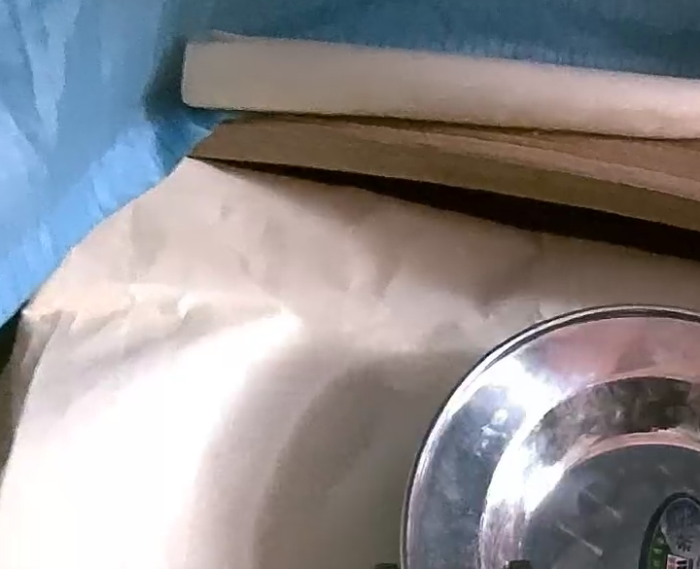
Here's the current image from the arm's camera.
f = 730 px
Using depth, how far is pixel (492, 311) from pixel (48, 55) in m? 0.166
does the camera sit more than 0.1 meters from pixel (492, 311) Yes.
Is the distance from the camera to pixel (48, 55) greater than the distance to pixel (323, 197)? No.
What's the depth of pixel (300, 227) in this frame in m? 0.233
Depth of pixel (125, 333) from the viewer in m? 0.206
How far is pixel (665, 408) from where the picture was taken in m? 0.195
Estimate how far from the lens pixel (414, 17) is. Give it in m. 0.220
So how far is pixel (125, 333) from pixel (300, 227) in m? 0.064
